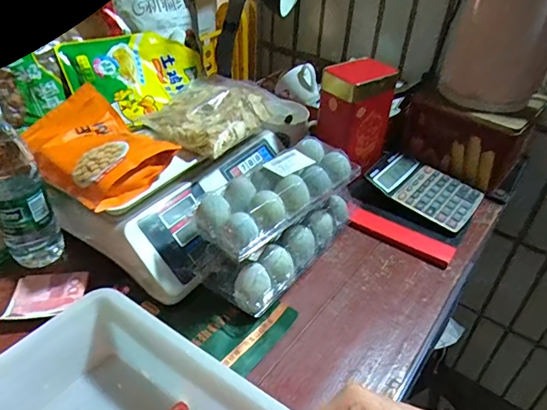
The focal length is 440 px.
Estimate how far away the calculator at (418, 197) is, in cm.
69.9
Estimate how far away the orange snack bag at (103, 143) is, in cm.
58.1
